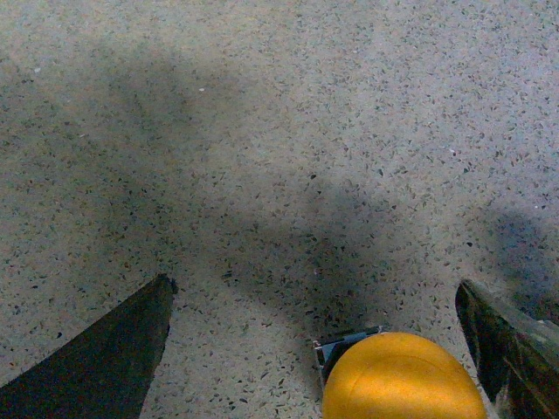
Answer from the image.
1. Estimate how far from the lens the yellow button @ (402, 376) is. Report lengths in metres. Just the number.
0.080
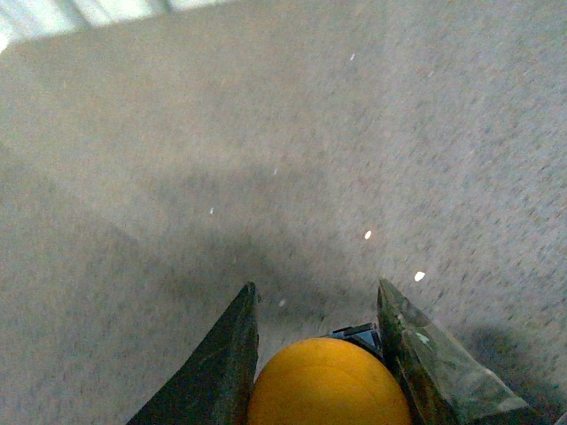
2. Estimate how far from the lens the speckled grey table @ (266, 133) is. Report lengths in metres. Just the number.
0.338
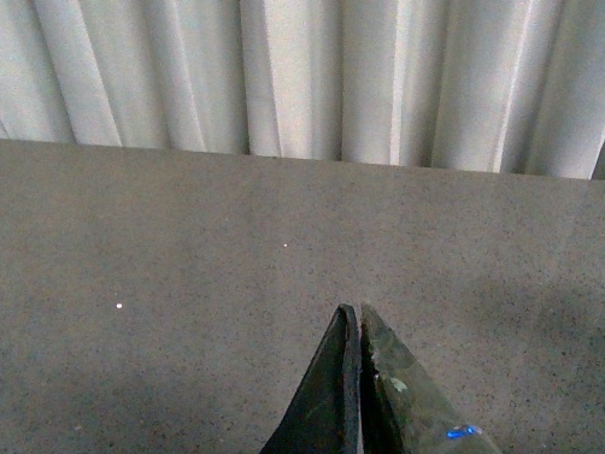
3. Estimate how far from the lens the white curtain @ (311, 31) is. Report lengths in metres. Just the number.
0.583
